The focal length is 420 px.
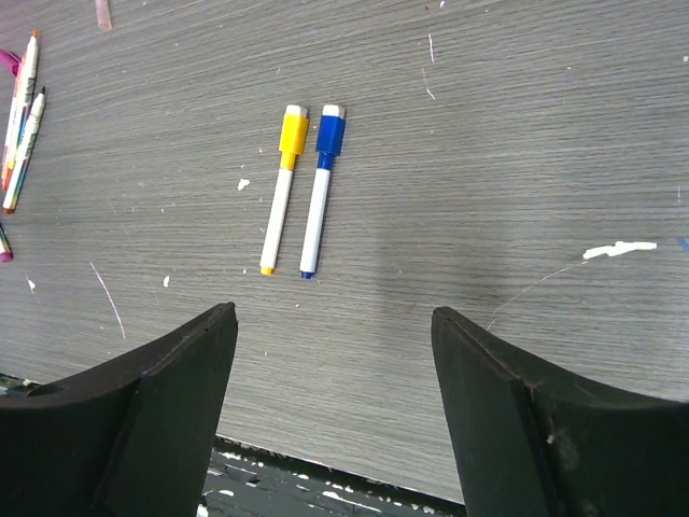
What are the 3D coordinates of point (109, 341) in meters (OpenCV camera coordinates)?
(-0.205, 0.070, 0.375)

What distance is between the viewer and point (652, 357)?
20.4 centimetres

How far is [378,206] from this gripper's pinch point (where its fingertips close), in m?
0.127

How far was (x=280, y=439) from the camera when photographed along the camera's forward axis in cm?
29.9

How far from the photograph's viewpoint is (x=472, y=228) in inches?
9.39

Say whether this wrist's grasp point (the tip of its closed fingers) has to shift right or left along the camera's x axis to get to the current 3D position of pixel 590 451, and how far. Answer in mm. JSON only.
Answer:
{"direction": "right", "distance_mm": 36}

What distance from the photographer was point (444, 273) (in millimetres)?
246

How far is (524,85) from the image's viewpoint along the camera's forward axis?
0.736 ft

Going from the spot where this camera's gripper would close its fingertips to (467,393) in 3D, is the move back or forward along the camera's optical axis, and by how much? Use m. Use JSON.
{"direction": "back", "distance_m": 0.041}

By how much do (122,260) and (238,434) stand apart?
17.9 cm

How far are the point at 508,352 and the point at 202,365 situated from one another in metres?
0.078

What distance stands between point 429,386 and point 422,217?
0.330ft

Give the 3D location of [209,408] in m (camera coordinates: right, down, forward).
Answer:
(-0.037, 0.042, 0.121)

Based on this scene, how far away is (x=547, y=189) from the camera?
0.221 metres

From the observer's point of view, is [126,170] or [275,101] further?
[126,170]

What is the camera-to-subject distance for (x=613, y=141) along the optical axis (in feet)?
0.682

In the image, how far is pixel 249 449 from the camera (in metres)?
0.311

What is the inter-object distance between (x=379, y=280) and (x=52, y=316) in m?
0.342

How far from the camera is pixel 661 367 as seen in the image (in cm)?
20.2

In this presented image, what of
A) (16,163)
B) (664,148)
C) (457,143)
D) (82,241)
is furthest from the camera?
(16,163)

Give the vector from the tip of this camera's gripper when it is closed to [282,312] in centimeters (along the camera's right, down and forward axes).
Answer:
(-3.7, 1.7, 14.5)

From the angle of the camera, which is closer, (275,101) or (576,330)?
(576,330)

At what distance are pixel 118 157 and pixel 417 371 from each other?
0.994 feet

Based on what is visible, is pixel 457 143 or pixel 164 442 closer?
pixel 164 442

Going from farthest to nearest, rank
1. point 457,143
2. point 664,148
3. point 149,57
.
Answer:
point 149,57 → point 457,143 → point 664,148

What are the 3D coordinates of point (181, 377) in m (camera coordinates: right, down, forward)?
(-0.037, 0.027, 0.098)

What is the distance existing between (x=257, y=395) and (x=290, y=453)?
46 mm
